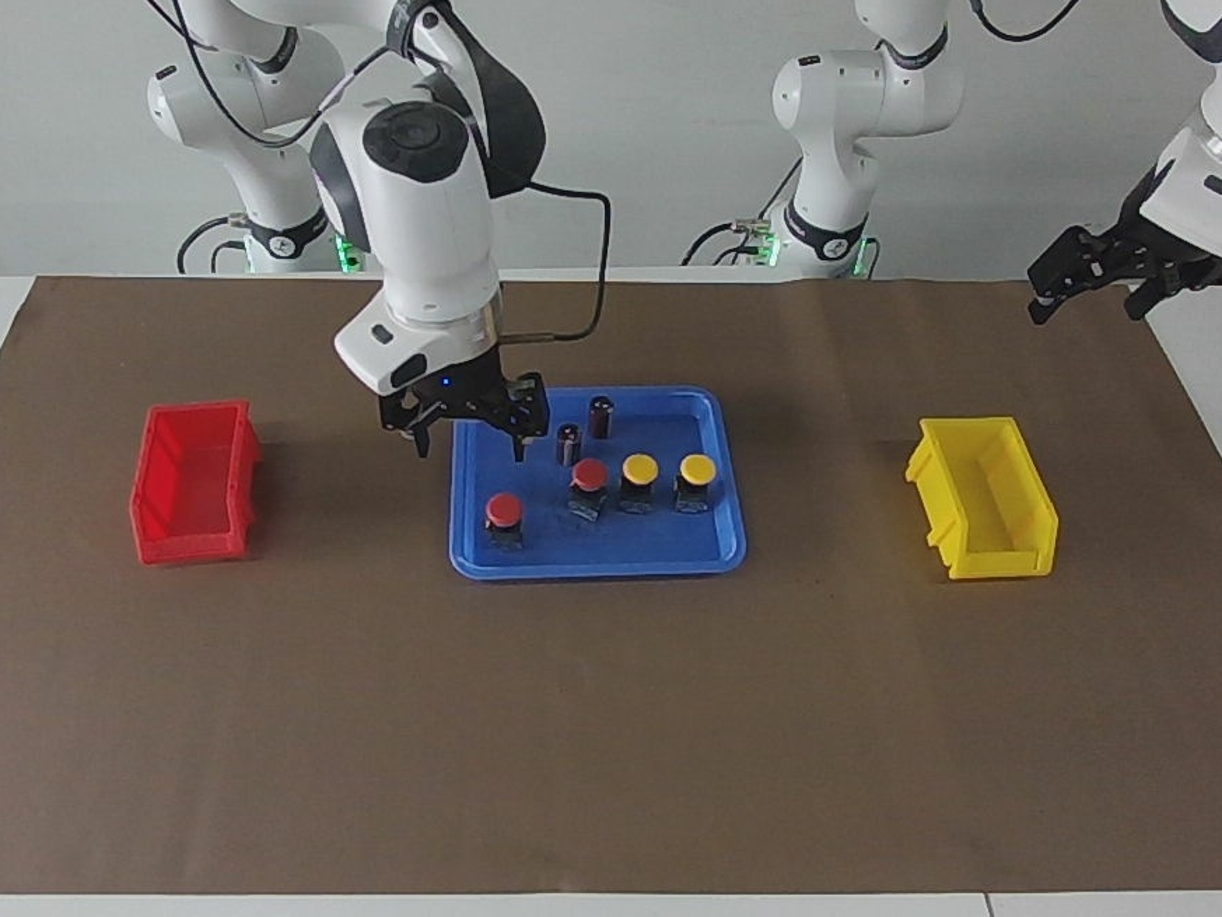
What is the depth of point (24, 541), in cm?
98.2
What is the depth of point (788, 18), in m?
1.59
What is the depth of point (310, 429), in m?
1.08
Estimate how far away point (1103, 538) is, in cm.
101.1
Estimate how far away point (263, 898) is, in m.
0.77
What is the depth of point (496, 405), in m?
0.75
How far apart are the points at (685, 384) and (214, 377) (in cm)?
61.5
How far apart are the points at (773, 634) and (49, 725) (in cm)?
75.0
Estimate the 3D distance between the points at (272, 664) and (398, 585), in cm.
15.3
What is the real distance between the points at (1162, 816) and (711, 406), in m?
0.62
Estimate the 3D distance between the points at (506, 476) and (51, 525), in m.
0.53
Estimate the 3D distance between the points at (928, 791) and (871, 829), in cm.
7.2
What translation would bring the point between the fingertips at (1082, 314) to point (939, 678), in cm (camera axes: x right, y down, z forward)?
-6.8, 36.2, 13.5
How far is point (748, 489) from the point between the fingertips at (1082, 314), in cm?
39.3
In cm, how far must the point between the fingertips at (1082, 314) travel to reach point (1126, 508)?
39.4
